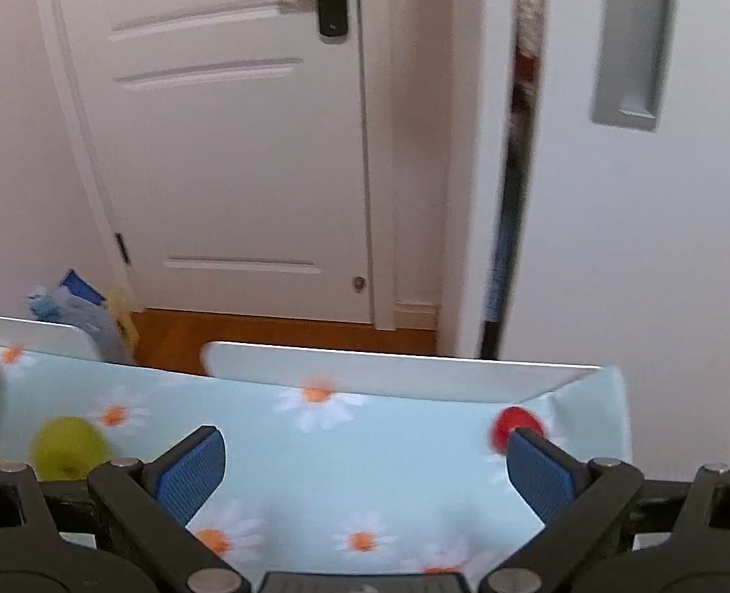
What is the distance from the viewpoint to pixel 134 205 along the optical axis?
132.5 cm

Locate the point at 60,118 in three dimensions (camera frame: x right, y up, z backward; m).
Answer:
(-0.817, 0.487, -1.142)

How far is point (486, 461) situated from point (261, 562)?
14.9 centimetres

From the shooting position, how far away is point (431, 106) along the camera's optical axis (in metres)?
1.05

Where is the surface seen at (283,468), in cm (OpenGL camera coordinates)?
(-5.1, -10.6, -30.1)

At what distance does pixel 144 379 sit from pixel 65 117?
115.6 centimetres

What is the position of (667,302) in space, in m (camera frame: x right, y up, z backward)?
(0.237, -0.002, -0.351)

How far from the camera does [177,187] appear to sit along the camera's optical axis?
1.27 metres

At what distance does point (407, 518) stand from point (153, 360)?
1.32 metres

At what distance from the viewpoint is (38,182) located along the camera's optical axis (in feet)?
3.62

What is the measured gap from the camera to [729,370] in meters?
0.38

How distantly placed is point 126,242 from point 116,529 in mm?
1519

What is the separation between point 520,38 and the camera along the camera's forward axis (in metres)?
0.26

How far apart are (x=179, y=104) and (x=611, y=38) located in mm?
1104

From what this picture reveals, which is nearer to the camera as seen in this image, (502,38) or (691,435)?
(502,38)

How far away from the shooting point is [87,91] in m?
1.11

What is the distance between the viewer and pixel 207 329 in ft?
4.96

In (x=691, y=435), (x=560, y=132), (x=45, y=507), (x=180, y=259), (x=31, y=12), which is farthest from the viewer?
(x=180, y=259)

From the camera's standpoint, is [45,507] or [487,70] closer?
[45,507]

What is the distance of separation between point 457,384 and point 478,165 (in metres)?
0.14

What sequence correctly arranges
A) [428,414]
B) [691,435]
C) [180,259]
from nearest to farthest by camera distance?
[428,414] → [691,435] → [180,259]

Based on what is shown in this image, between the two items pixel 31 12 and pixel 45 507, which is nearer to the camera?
pixel 45 507

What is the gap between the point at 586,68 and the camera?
0.846 feet
